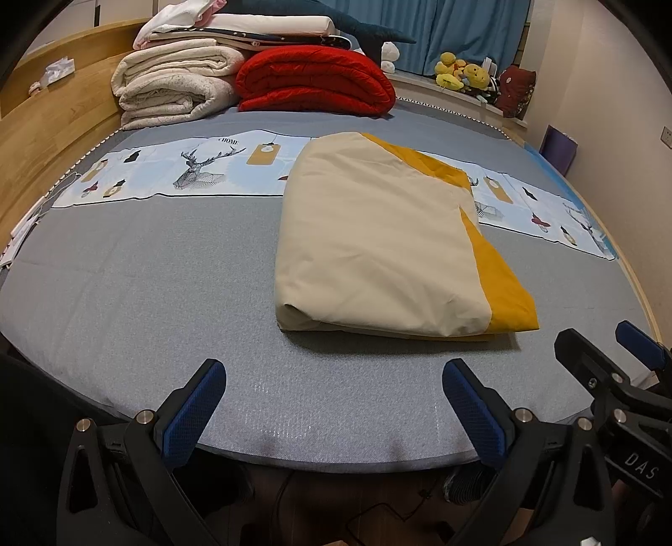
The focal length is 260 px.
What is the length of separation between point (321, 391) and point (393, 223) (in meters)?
0.204

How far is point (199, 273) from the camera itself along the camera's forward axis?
1.027ft

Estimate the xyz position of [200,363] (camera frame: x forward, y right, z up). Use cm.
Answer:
(24.2, -14.3, -8.4)

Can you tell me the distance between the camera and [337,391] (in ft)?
0.790

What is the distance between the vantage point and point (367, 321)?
0.226 metres

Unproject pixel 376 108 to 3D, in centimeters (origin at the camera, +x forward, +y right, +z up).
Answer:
(76.9, 14.9, 63.4)

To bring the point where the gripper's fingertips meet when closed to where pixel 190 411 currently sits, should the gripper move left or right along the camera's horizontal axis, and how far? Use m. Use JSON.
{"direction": "left", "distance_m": 0.053}

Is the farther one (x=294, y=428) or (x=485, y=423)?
(x=294, y=428)

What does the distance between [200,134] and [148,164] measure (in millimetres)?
199

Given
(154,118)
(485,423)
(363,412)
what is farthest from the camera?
(154,118)

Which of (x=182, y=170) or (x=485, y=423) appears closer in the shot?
(x=485, y=423)

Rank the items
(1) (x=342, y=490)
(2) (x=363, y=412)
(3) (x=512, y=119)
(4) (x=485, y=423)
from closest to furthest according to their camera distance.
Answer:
1. (4) (x=485, y=423)
2. (2) (x=363, y=412)
3. (1) (x=342, y=490)
4. (3) (x=512, y=119)

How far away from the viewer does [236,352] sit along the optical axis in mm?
255

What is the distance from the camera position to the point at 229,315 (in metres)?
0.282

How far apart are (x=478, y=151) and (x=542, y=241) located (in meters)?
0.495

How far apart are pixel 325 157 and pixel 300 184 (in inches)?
3.15

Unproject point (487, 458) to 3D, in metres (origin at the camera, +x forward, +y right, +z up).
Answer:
(0.063, 0.053, -0.060)

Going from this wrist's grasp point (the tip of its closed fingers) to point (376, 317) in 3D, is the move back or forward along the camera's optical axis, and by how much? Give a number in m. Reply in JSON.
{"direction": "forward", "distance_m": 0.097}

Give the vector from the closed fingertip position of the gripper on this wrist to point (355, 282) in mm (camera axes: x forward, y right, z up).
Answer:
(103, 19, 36)

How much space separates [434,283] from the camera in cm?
24.2

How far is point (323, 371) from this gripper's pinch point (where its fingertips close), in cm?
13.4

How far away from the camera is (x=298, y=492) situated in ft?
1.417

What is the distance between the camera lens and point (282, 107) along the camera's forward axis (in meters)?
0.759

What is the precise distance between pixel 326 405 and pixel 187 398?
17.5 cm

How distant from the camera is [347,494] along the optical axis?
43.5 cm

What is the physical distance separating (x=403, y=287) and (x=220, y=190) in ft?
1.271

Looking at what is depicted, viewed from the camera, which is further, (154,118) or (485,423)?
(154,118)
